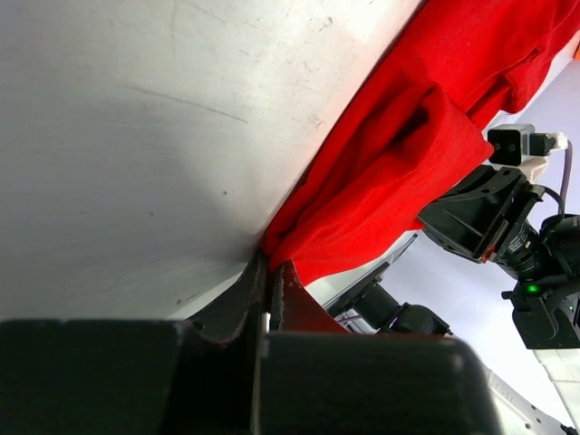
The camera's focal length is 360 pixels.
Tell which is farther away: the point at (408, 403) or the point at (362, 282). The point at (362, 282) is further.
Looking at this photo, what's the depth of the point at (513, 378)? (in cm) Looks like 76 centimetres.
Tell me which of the point at (474, 60) and the point at (450, 241) sits nearer to the lens. The nearer one is the point at (474, 60).
I'd like the distance from the camera to the point at (331, 311). (in cm) That's 54 centimetres.
Quick one: depth of the point at (163, 94)? (in cm) Its depth is about 6 centimetres.
how far is the point at (163, 94) from the point at (474, 60) in real life
(in cm) Roughly 15 centimetres.
